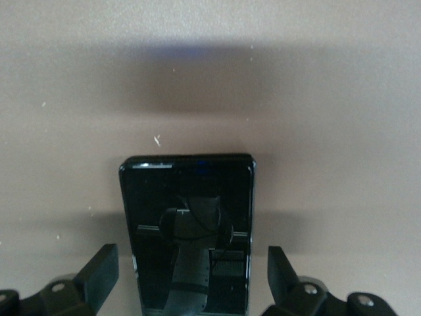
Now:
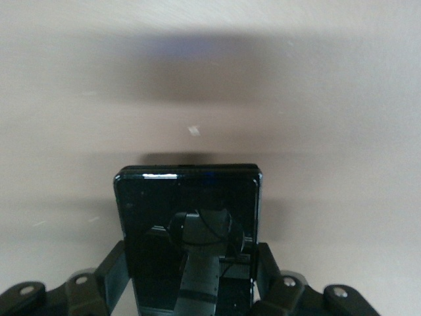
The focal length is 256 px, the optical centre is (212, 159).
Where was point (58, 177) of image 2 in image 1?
[8, 196]
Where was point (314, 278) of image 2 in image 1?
hidden
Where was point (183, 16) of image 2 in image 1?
[129, 19]
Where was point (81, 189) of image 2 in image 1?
[35, 208]
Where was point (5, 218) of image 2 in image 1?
out of view
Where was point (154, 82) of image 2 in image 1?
[103, 91]
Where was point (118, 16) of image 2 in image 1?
[57, 20]
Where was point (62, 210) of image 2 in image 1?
[15, 233]
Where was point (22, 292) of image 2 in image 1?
on the gripper
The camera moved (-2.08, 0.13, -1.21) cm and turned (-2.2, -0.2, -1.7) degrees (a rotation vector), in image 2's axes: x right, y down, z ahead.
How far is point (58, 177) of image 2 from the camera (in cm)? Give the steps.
Match in image 1: (8, 196)
Lens distortion: small
With the camera's turn undone = (8, 196) rotated by (2.2, 0.2, 1.7) degrees = (9, 180)
Parallax in x = 9 - 58 = -49 px
Pixels from centre = 9 - 212 = -203 px
Depth = (focal length × move right - pixels from centre × move ahead) / parallax = (256 × (-2.08) - (-203) × (-1.21)) / (-49) = (-532.48 - 245.63) / (-49) = -778.11 / (-49) = 15.9 cm
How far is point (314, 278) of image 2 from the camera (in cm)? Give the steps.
Match in image 1: hidden, so can't triangulate
Depth by eye ≈ 19.5 cm
